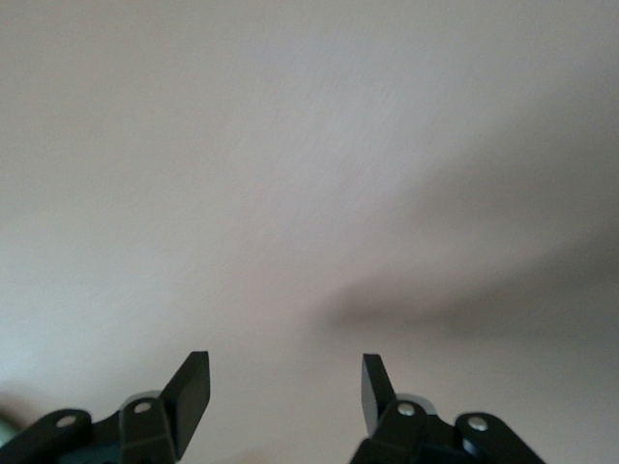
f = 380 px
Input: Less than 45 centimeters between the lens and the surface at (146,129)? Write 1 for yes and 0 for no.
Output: 1
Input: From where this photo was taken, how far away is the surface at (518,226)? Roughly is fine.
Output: Roughly 17 centimeters from the viewpoint.
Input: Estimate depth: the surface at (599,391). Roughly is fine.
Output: That's 17 centimeters.
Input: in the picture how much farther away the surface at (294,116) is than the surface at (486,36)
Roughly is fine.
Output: Looks like 4 centimeters.
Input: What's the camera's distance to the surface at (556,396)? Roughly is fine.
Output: The surface at (556,396) sits about 18 centimeters away.
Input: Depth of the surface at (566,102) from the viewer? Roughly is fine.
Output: I'd estimate 16 centimeters.
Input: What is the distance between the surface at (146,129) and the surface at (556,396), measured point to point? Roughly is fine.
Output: ~27 centimeters
